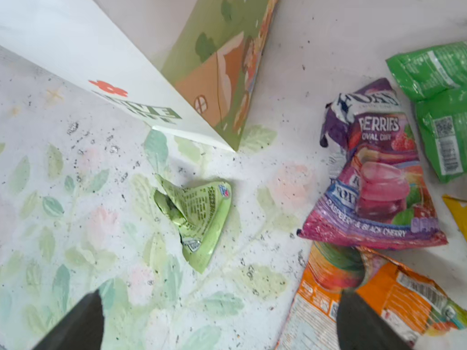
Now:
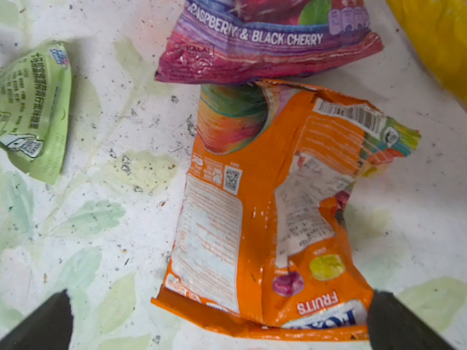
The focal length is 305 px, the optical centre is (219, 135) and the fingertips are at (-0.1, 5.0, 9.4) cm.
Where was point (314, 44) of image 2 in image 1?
[400, 236]
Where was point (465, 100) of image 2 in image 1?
out of view
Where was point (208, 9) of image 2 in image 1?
[339, 207]
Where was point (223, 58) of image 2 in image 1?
[343, 235]
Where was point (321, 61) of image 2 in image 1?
[403, 244]
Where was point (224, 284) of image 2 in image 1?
out of view
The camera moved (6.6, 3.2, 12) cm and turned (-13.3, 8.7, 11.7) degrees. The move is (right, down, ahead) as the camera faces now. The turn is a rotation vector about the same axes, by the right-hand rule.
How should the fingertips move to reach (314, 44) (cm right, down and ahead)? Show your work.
Same point in image 1: (400, 236)
Lens distortion: small, but non-square pixels can throw off triangulation
Depth ≈ 15.9 cm
Right of the camera ≈ 5.0 cm
Down from the camera ≈ -4.5 cm
From the fingertips = (right, down, depth) - fingertips = (5.0, -4.5, 15.9) - (-0.1, 5.0, 9.4) = (5.1, -9.5, 6.5) cm
Is that point where the fingertips would close? no
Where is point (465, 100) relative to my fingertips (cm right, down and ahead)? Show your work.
Same point in image 1: out of view, so can't triangulate
Depth ≈ 15.2 cm
Right of the camera = (x - centre x) × depth / focal length = (465 - 219) × 15.2 / 305 = 12.3 cm
Down from the camera = (y - centre y) × depth / focal length = (100 - 135) × 15.2 / 305 = -1.7 cm
From the fingertips = (right, down, depth) - fingertips = (12.3, -1.7, 15.2) - (-0.1, 5.0, 9.4) = (12.4, -6.7, 5.8) cm
Is that point where the fingertips would close? no
